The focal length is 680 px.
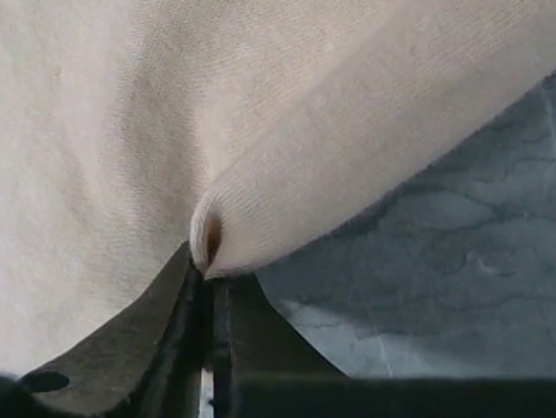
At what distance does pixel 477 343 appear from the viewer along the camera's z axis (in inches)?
5.26

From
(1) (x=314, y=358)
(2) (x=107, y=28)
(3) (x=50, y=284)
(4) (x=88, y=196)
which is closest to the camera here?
(1) (x=314, y=358)

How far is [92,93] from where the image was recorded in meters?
0.142

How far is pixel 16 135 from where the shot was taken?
0.526 feet

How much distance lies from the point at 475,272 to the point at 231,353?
57 millimetres

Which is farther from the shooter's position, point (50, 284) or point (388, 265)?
point (50, 284)

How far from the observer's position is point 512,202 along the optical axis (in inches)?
4.57

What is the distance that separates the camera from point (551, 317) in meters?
0.124

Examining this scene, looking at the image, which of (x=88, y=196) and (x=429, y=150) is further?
(x=88, y=196)

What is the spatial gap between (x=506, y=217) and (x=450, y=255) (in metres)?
0.013

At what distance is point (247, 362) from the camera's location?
0.084m

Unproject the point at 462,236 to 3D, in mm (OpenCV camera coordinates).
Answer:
(33, 5, 123)

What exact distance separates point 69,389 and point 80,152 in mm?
89

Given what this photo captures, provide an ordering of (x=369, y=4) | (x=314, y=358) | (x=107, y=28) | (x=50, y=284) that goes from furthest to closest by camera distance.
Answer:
(x=50, y=284) > (x=107, y=28) > (x=369, y=4) > (x=314, y=358)

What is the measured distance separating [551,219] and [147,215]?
0.083 metres

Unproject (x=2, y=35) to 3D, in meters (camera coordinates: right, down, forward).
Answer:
(-0.062, -0.039, 0.147)

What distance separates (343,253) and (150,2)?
0.061 m

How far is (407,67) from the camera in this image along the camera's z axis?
0.107 metres

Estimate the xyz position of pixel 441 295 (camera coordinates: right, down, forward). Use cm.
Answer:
(3.1, 1.6, 13.1)

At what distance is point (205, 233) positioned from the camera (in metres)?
0.134

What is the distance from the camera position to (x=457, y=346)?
136 mm

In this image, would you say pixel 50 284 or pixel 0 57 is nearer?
pixel 0 57

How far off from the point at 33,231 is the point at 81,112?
44mm
